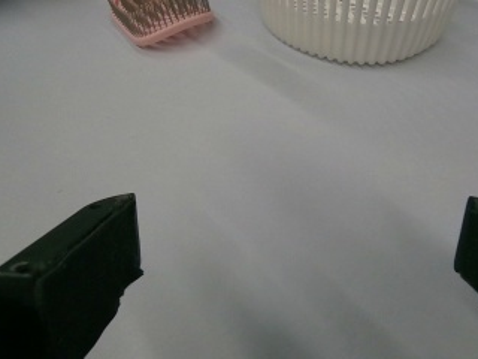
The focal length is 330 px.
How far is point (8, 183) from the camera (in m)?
0.187
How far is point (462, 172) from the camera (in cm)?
16.5
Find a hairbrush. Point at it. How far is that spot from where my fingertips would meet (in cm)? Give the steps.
Where the fingertips would meet: at (289, 198), depth ≈ 11.2 cm
Hairbrush: at (151, 20), depth ≈ 26.4 cm
Ahead = object depth − fingertip depth = 26.4 − 11.2 = 15.2 cm
Right of the fingertips ≈ -10.0 cm
Down from the fingertips ≈ -13.6 cm
Total distance = √(ahead² + right² + down²) = √(15.2² + (-10.0)² + (-13.6)²) = 22.7 cm
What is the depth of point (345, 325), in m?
0.126
